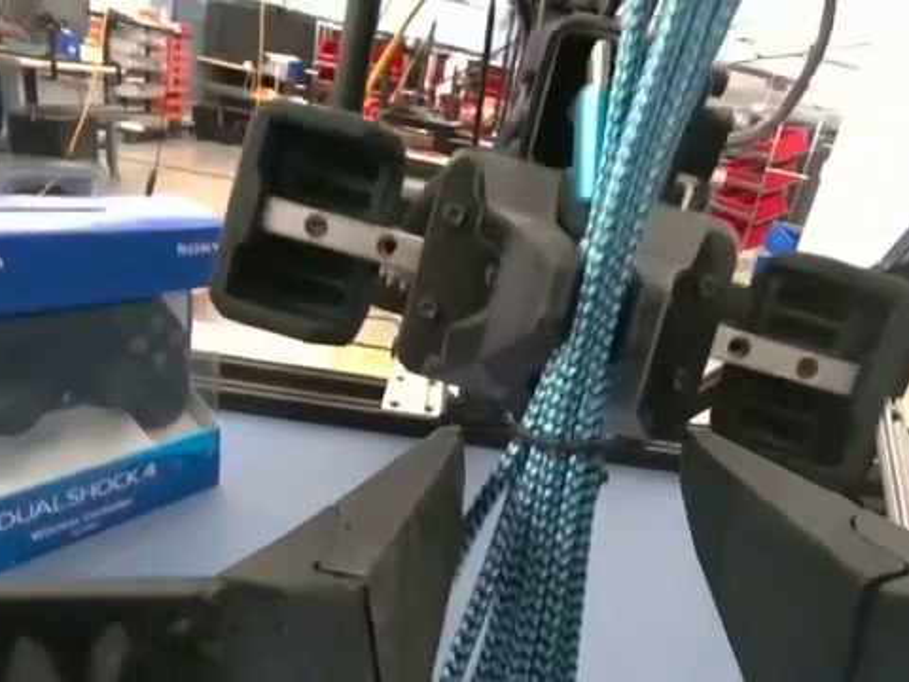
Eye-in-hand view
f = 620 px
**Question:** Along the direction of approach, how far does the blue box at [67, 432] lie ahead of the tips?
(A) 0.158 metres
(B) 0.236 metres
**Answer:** (B) 0.236 metres

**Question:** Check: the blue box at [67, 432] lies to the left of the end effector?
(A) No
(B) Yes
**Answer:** (B) Yes

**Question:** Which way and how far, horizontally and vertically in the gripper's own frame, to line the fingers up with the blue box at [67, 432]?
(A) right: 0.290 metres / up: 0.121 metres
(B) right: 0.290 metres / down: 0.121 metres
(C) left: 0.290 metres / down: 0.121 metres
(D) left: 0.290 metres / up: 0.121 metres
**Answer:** (C) left: 0.290 metres / down: 0.121 metres

